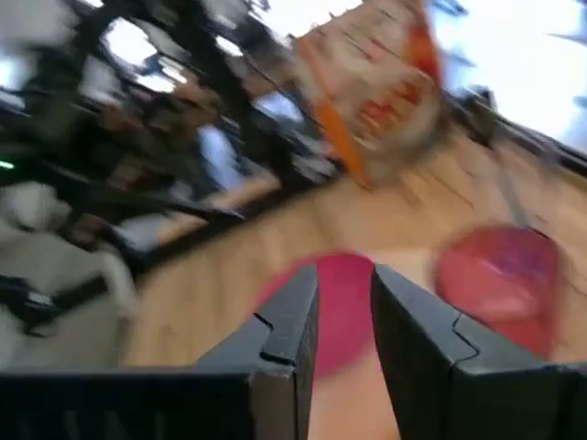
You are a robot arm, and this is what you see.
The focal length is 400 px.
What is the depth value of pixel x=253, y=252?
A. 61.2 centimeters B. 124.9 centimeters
A

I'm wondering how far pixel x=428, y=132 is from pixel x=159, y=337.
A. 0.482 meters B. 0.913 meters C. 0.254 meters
A

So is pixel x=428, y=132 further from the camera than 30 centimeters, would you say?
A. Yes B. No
A

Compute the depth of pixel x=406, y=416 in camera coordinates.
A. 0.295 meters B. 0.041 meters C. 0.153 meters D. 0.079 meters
D

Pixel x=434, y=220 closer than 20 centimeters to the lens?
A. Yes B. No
B

